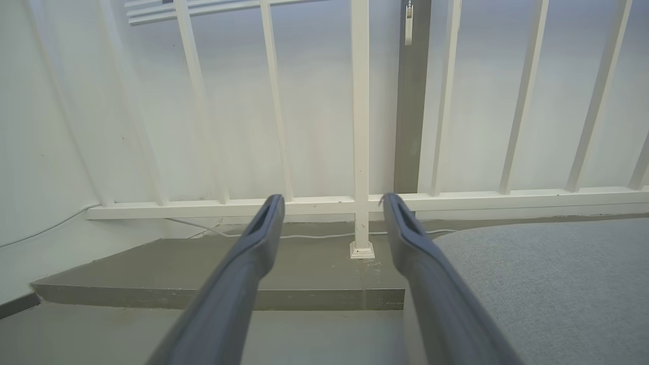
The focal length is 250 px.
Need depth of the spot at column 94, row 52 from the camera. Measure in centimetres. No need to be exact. 67 centimeters
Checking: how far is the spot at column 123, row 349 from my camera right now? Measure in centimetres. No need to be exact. 59 centimeters
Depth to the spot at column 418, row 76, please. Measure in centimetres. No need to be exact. 73 centimeters
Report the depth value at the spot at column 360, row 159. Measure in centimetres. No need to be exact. 64 centimeters
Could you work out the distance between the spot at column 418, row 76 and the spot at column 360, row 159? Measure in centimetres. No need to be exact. 33 centimeters
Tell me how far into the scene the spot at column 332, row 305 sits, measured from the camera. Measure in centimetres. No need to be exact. 65 centimeters
